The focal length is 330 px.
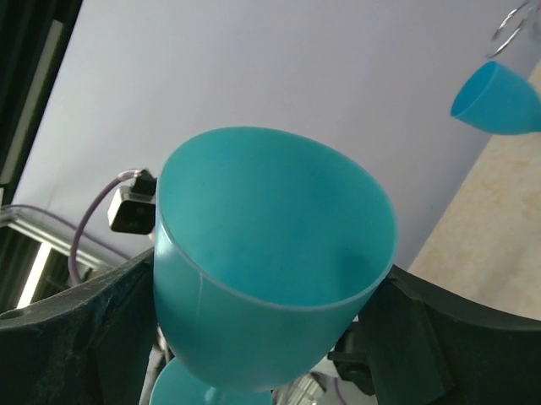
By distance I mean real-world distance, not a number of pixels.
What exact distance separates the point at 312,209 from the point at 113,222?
0.235 meters

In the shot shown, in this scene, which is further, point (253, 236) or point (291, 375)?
point (253, 236)

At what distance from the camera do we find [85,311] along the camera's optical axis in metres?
0.078

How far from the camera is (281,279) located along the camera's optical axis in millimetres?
155

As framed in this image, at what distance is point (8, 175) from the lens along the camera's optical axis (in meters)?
2.061

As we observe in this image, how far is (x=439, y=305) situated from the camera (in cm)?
8.1

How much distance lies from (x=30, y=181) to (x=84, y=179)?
6.01 inches

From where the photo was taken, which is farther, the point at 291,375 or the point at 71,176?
the point at 71,176

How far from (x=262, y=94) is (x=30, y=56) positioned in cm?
189.8

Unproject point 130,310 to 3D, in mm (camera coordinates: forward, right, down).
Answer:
(101, -43, 33)

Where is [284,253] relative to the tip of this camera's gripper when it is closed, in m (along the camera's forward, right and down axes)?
(0.006, 0.010, 0.002)

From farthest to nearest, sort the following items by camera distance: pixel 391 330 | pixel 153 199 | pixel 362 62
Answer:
pixel 362 62, pixel 153 199, pixel 391 330

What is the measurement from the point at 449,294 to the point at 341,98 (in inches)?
27.69

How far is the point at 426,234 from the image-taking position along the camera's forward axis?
76.9 centimetres

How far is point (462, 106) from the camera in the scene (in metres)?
0.476

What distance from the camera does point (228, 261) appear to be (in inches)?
6.14

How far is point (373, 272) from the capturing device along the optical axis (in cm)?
11.5

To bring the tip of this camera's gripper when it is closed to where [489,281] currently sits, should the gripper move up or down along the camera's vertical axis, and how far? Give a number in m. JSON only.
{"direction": "down", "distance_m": 0.092}

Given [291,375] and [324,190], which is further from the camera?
[324,190]

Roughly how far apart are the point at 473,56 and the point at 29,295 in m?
3.414

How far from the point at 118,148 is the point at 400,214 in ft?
2.253

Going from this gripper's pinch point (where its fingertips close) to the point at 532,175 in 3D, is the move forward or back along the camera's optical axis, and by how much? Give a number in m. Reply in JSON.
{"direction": "forward", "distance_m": 0.351}

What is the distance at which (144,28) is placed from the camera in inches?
28.94

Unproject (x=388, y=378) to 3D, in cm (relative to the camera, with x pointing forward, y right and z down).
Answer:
(10.5, 3.8, 5.5)

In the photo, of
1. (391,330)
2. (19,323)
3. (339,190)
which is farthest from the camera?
(339,190)

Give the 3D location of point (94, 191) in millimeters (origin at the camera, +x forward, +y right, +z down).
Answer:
(820, -439, -35)

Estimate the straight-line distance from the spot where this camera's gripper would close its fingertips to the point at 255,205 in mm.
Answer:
20
